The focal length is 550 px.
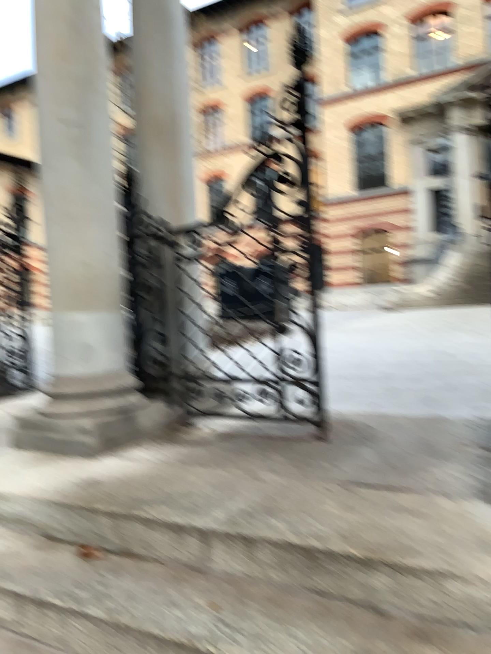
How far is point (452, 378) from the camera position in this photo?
3992 millimetres

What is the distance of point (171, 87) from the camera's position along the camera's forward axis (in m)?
3.32

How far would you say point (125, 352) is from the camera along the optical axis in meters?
2.84

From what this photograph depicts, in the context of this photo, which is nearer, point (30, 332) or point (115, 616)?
point (115, 616)

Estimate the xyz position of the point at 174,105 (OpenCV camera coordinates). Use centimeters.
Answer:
(-43, -131, 332)

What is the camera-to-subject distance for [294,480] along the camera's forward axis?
1.98 metres

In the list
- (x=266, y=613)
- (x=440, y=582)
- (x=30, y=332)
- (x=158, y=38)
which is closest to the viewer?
(x=440, y=582)

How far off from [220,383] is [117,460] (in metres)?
0.89

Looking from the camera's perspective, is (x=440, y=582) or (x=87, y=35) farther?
(x=87, y=35)

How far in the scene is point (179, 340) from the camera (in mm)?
3336

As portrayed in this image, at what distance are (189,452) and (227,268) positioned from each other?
38.1 inches

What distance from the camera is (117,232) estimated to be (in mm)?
2816

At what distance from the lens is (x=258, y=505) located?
1.75 metres

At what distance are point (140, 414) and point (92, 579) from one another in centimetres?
134

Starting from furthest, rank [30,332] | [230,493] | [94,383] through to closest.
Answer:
[30,332] > [94,383] > [230,493]

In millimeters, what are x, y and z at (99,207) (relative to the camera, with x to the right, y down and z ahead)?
(-721, -563, 2717)

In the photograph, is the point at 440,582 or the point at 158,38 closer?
the point at 440,582

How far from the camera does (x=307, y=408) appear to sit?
2727 millimetres

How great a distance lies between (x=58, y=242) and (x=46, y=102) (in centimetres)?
68

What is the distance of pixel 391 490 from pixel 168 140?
243 cm

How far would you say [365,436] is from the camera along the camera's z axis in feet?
8.30

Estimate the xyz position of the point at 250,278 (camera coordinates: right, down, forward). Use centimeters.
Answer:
(3, -21, 278)

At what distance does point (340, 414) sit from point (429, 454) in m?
0.90
